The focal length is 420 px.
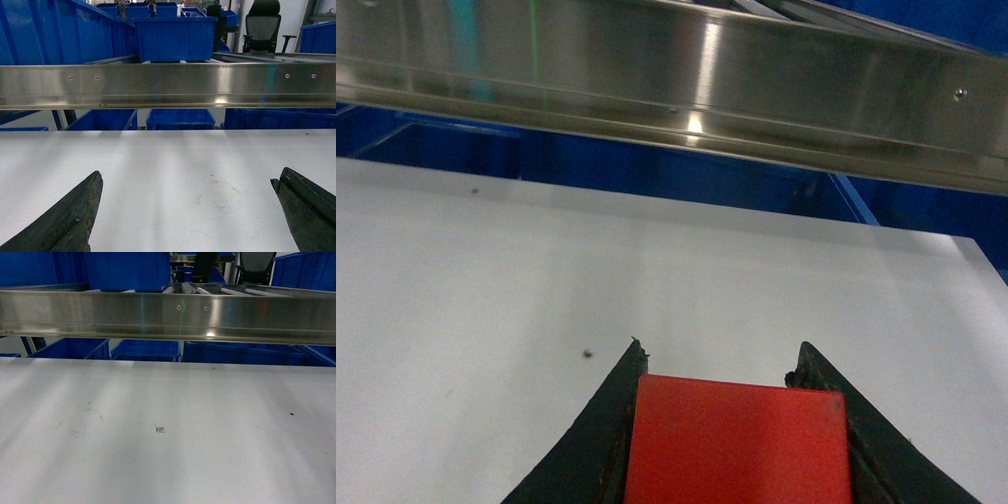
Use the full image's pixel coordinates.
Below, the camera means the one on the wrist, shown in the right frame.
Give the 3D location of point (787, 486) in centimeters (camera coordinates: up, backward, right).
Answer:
(-3.4, -6.3, 1.6)

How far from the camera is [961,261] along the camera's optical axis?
1.439 ft

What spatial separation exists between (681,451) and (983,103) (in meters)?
0.380

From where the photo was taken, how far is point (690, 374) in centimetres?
29.2

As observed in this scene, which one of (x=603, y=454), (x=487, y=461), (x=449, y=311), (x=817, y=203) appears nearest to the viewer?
(x=603, y=454)

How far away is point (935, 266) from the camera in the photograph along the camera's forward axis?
426 millimetres

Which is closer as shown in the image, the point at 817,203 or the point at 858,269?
the point at 858,269

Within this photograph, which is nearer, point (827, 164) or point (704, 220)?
point (827, 164)

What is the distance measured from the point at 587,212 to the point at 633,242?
0.187 feet

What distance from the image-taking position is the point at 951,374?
33.0 centimetres

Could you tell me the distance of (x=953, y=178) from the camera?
368 millimetres

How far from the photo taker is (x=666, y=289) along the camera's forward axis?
1.129 feet

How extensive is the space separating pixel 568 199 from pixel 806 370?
353 mm

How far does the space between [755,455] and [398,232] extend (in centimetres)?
37.8

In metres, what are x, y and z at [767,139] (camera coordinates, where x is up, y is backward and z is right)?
(0.099, -0.341, 0.069)

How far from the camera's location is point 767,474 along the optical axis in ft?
0.207

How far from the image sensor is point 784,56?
0.979ft

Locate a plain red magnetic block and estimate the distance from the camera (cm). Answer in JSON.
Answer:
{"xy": [737, 439], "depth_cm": 6.6}
